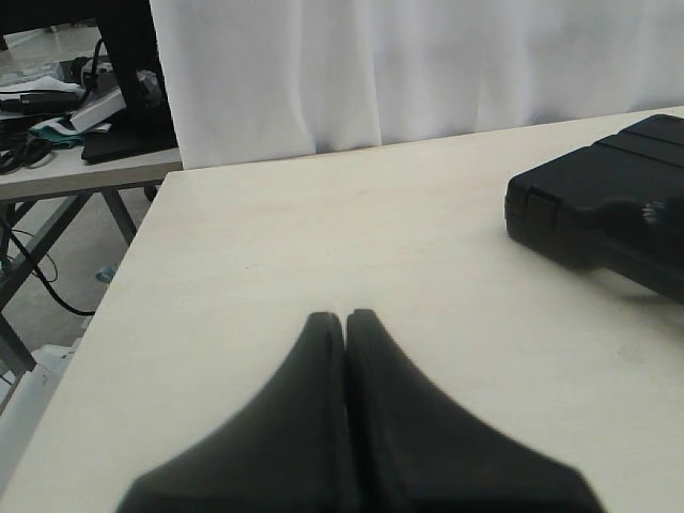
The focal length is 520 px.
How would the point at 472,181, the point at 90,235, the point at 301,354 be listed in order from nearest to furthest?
the point at 301,354
the point at 472,181
the point at 90,235

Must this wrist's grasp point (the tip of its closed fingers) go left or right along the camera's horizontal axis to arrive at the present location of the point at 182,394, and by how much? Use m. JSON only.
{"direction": "left", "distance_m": 0.110}

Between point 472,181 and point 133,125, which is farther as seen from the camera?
point 133,125

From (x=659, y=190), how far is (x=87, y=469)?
435 millimetres

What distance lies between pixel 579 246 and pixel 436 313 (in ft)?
0.39

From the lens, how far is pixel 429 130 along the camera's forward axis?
26.69 inches

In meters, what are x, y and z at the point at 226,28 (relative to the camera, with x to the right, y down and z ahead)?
(-0.127, -0.227, 0.590)

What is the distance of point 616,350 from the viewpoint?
35.1 centimetres

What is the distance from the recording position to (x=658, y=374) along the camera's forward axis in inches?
13.02

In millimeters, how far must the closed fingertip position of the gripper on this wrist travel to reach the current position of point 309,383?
38

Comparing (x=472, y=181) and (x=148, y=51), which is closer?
(x=472, y=181)

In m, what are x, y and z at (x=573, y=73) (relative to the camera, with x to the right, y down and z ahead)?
(0.290, -0.198, 0.660)

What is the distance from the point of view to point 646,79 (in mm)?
670

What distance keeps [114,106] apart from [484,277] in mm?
666

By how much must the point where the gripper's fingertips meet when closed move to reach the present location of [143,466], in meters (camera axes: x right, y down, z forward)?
(-0.120, 0.109, 0.201)

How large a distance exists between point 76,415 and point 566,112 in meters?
0.64

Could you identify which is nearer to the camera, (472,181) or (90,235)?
(472,181)

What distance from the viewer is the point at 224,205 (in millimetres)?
592

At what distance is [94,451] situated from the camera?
0.33 m

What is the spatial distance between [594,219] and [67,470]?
1.281 feet

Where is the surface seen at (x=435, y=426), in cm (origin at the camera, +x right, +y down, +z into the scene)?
(1.2, 2.5, 6.9)

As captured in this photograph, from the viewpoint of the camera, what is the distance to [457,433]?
0.220 ft

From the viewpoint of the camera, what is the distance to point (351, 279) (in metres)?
0.45

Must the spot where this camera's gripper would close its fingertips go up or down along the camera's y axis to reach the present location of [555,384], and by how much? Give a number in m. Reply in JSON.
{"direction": "down", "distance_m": 0.064}

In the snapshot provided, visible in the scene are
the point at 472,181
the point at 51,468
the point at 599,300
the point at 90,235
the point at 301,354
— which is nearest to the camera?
the point at 301,354

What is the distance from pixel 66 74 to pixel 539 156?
3.423 ft

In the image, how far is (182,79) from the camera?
0.62 meters
